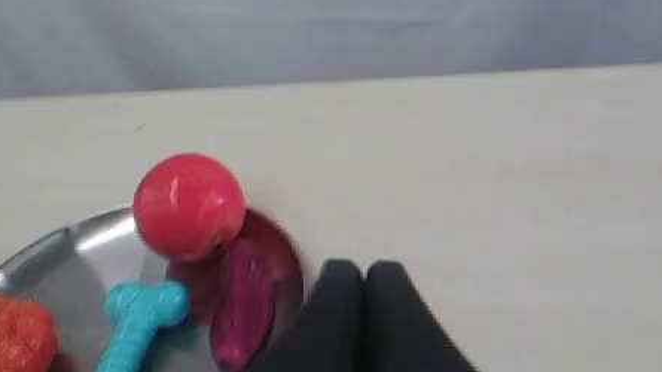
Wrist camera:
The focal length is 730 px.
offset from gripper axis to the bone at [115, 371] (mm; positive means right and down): (-141, 225)
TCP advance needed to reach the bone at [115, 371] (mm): 276
